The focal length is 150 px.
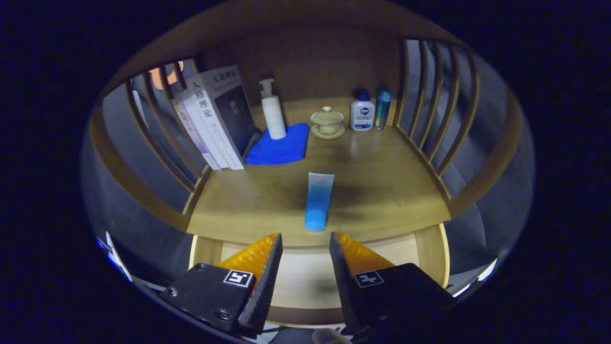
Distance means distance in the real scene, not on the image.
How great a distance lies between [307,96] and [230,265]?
398mm

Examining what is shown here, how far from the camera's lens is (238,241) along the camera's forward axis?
21.4 centimetres

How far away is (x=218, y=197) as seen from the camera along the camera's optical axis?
0.282 metres

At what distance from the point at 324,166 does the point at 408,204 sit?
0.193 m

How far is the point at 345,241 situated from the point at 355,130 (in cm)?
36.2

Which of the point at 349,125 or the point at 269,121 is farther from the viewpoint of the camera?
the point at 349,125

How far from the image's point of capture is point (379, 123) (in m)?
0.388

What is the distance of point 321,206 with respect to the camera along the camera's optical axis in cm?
22.9

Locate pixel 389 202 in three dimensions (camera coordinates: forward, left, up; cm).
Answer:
(24.2, -14.0, -5.6)

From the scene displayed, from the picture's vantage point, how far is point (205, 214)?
25.3 cm

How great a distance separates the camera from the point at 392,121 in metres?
0.389

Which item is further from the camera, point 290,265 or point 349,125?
point 349,125

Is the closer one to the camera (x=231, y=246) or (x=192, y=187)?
(x=192, y=187)

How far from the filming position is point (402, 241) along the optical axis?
27.0cm

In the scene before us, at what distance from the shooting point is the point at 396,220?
0.217 meters

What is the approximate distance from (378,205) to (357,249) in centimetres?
16.0

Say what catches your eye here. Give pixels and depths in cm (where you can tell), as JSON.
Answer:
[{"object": "saucer", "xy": [328, 136], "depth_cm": 36.8}, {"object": "open drawer", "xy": [305, 281], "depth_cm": 24.3}, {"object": "blue cap", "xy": [363, 95], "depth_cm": 31.1}, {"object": "wooden countertop", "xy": [382, 191], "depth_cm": 26.1}, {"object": "slatted side rail", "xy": [151, 143]}]

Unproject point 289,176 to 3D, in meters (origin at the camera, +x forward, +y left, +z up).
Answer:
(0.310, 0.041, -0.002)
